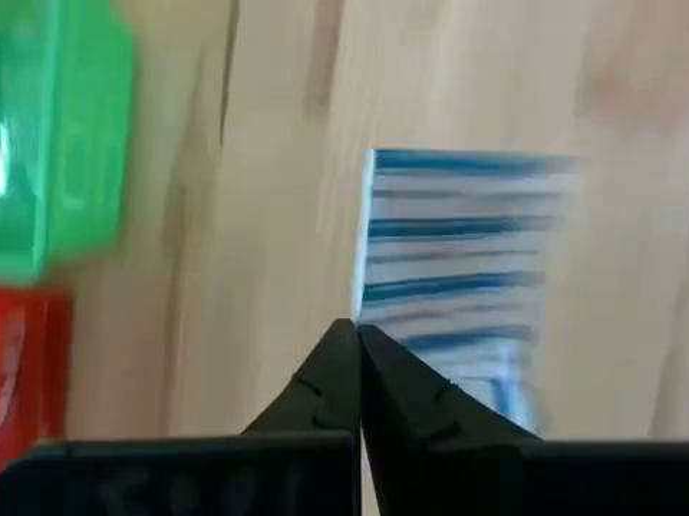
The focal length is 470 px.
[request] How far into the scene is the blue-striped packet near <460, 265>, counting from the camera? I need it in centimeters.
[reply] 17.2 cm, roughly.
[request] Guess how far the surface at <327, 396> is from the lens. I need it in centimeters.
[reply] About 6.9 cm.
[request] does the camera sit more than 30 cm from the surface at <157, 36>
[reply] nope
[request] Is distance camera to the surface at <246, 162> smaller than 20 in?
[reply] yep
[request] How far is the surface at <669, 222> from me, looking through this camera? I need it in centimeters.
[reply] Around 16.1 cm.
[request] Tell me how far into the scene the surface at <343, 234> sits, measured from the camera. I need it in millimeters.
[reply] The camera is 181 mm from the surface at <343, 234>.
